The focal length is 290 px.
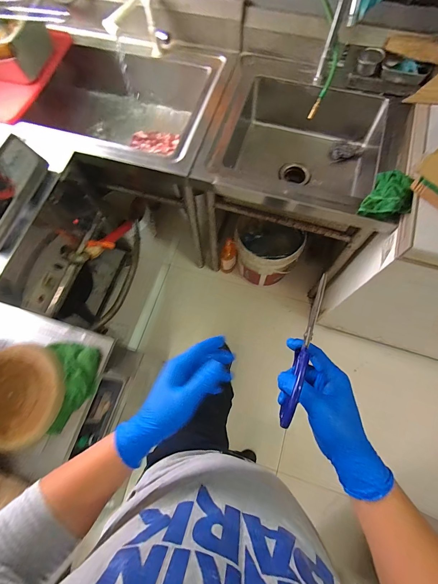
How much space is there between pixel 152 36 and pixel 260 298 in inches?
46.82

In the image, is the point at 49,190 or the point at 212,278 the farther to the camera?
the point at 212,278

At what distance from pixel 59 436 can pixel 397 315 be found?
1200mm

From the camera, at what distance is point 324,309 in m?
1.363

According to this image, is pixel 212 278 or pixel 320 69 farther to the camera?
pixel 212 278

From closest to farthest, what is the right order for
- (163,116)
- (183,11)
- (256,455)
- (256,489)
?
(256,489) < (183,11) < (163,116) < (256,455)

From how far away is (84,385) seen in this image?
65.0 centimetres

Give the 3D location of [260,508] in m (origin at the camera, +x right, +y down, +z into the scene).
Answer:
(0.049, 0.255, 0.337)

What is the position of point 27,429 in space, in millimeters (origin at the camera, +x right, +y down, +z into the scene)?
(-410, 296, 614)

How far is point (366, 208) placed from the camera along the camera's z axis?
798mm

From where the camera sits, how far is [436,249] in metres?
0.762

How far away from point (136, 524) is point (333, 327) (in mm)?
1302

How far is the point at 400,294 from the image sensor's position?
1.100 meters

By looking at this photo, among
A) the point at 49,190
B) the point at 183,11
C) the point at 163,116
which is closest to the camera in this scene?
the point at 49,190

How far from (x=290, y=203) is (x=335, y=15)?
26.67 inches

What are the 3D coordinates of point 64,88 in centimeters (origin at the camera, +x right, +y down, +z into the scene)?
(-64.8, -85.5, 120.3)

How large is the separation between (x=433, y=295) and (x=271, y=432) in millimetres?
919

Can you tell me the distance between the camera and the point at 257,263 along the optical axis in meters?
1.333

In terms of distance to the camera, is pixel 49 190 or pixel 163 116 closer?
pixel 49 190

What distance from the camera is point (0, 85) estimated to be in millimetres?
1002

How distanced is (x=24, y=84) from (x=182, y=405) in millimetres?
1350

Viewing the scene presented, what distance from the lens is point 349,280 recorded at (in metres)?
1.119

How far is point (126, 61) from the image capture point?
3.625ft
